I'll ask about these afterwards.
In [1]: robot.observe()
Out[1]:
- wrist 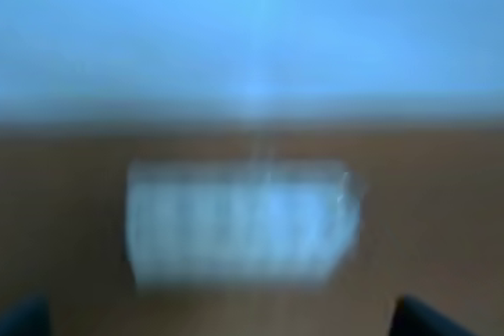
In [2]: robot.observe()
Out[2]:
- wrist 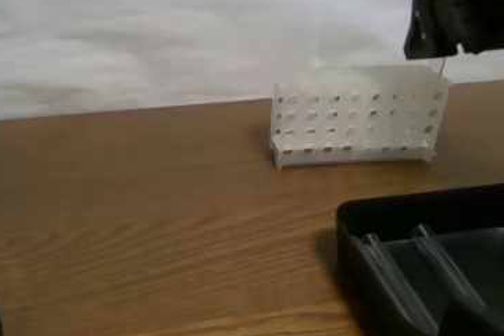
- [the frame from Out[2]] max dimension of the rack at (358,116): 19.1 centimeters
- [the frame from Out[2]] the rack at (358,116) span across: 10.6 centimeters
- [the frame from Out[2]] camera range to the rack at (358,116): 48.3 centimeters
